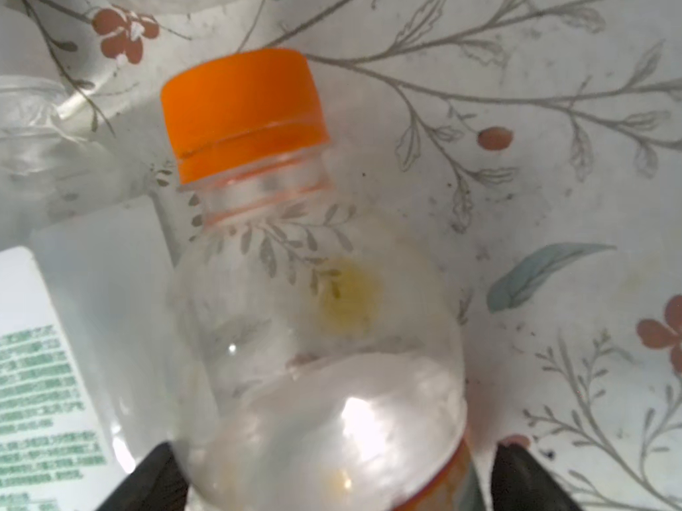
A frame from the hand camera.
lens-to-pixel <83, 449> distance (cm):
10
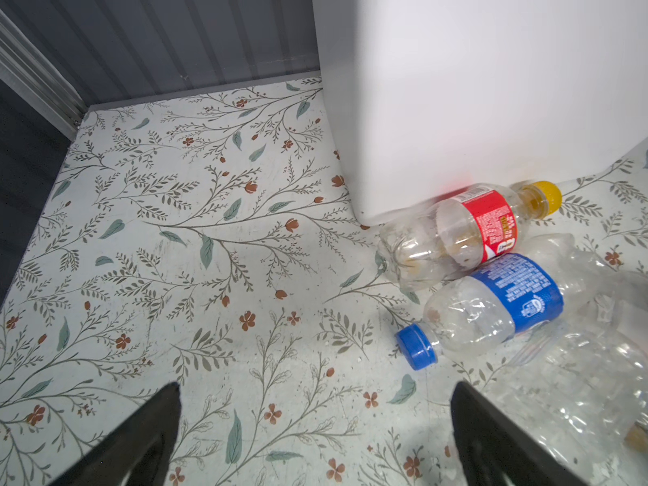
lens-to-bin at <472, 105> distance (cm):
18
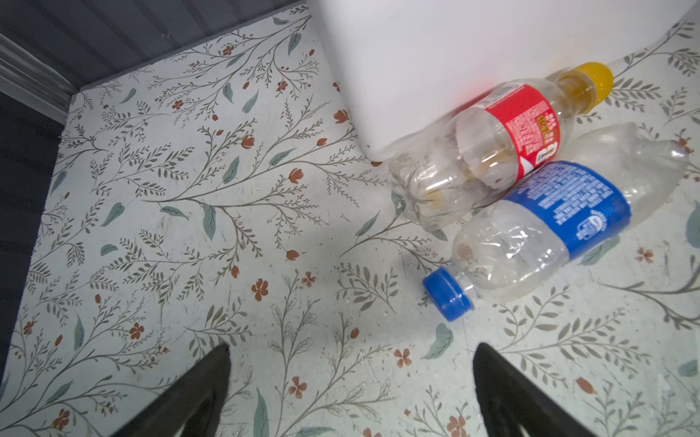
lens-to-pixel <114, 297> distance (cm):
25
